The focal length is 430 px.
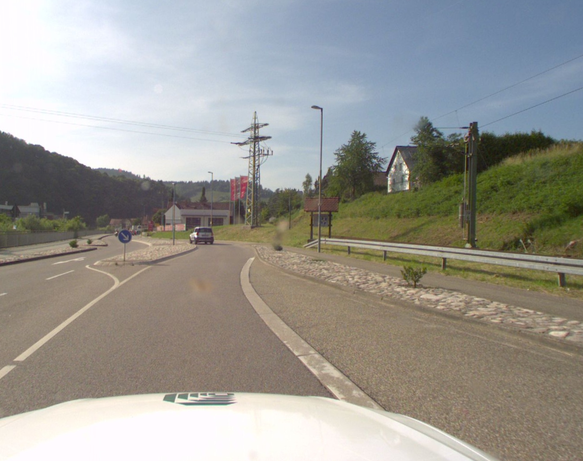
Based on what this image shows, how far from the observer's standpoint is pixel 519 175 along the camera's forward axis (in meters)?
38.9

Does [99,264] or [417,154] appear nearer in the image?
[99,264]

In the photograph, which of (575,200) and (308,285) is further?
(575,200)

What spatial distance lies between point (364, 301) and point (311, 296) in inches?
41.6

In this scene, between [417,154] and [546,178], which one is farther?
[417,154]

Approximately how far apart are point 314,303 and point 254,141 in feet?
141

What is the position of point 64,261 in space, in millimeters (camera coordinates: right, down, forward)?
(-11068, 1498, 19230)

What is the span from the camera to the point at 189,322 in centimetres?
682

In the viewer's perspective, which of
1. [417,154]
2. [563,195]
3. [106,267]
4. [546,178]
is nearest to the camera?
[106,267]

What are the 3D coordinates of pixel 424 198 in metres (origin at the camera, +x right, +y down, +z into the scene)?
(13.49, -3.46, 51.56)

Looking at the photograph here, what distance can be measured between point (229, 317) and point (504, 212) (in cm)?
3326

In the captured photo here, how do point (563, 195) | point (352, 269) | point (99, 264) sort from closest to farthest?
1. point (352, 269)
2. point (99, 264)
3. point (563, 195)

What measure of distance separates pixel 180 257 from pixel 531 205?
2456 centimetres

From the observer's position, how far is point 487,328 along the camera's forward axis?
281 inches

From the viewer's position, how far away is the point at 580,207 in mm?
29097

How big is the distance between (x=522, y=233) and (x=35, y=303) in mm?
27894

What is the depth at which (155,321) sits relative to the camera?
6.79 meters

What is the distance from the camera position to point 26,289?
9.85m

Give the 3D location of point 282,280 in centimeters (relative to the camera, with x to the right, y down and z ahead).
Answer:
(-37, 138, 1245)

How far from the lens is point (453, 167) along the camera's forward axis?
65.9m

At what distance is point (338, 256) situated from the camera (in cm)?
2188

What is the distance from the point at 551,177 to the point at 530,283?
2753 cm

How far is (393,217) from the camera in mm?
56147
